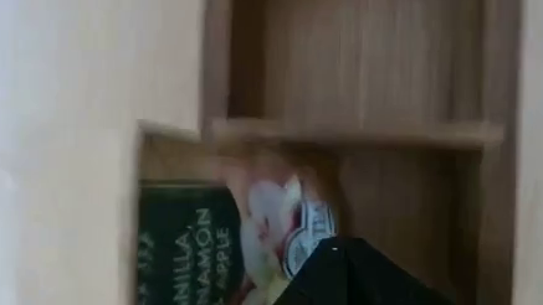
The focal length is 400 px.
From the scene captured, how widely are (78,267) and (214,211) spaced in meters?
0.09

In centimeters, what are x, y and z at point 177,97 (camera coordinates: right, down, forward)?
(-3.6, -2.1, 15.9)

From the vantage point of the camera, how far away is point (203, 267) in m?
0.11

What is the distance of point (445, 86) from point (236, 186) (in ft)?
0.26

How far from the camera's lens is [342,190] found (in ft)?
0.44

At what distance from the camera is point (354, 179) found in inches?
5.31

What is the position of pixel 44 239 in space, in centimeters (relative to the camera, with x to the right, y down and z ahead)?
(-9.3, 3.6, 16.9)

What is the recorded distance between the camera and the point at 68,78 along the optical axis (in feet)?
0.56

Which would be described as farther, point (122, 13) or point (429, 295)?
point (122, 13)

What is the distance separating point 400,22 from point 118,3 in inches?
4.30

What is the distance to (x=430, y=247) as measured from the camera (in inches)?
5.09

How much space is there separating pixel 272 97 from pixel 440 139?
0.204ft

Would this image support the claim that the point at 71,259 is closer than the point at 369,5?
No

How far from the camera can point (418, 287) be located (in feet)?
0.23

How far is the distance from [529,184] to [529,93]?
3.1 cm

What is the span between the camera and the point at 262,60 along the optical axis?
146 mm

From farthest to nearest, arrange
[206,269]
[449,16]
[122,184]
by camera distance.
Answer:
[122,184] → [449,16] → [206,269]

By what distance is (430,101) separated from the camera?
0.14 meters

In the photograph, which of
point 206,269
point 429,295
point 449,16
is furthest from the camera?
point 449,16

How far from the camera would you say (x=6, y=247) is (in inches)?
6.82

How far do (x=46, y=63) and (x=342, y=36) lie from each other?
0.396ft

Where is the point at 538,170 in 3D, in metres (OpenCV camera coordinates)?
(0.089, 0.006, 0.128)

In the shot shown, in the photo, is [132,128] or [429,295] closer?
[429,295]
